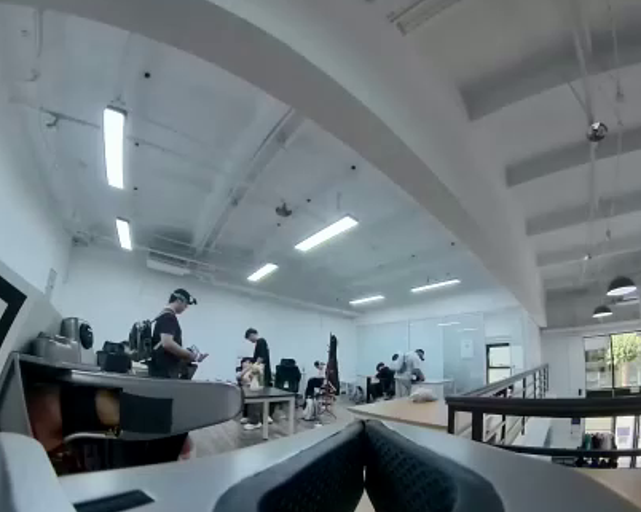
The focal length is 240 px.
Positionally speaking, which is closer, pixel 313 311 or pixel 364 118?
pixel 364 118

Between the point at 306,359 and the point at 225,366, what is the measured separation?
7.146 ft

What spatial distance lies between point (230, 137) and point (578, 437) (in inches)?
365.73

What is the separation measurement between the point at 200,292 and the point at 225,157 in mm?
3690

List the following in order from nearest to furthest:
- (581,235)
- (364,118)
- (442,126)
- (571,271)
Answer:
(364,118), (442,126), (581,235), (571,271)

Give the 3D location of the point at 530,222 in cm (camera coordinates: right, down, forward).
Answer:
(377.9, -81.0, 348.3)

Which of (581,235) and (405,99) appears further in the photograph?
(581,235)

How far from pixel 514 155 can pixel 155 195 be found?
5394 mm

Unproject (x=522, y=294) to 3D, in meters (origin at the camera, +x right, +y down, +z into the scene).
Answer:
(2.975, 0.454, 2.785)

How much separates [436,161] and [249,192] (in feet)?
9.86

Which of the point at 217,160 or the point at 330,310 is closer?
the point at 217,160

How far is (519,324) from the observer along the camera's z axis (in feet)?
13.66

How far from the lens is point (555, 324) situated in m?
4.10

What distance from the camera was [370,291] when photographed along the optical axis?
6.88 metres

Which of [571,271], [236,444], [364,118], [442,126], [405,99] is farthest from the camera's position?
[571,271]

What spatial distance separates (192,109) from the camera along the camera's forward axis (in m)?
2.49

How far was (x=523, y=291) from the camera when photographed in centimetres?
270.2

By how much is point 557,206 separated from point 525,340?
3.02m

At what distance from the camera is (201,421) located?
4.85 inches

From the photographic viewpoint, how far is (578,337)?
11.902 ft

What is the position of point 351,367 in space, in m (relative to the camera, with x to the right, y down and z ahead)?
(0.864, 3.341, 6.682)

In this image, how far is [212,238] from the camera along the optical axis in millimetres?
4943

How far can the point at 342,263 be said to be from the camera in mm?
6284
